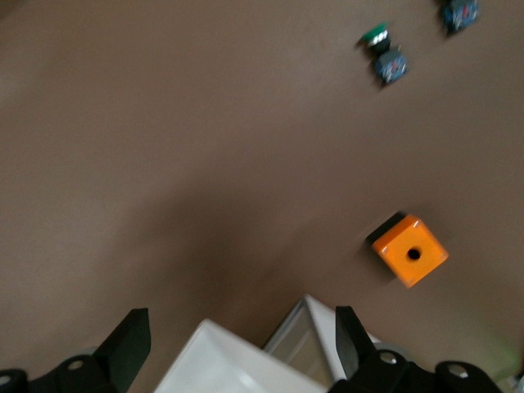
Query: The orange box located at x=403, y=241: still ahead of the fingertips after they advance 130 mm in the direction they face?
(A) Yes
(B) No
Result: A
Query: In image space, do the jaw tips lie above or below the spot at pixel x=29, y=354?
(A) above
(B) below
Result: A
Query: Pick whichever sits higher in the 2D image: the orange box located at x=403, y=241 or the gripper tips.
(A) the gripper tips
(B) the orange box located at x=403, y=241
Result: B
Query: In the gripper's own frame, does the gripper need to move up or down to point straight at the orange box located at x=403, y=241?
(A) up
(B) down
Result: B
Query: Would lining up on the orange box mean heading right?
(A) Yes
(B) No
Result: A
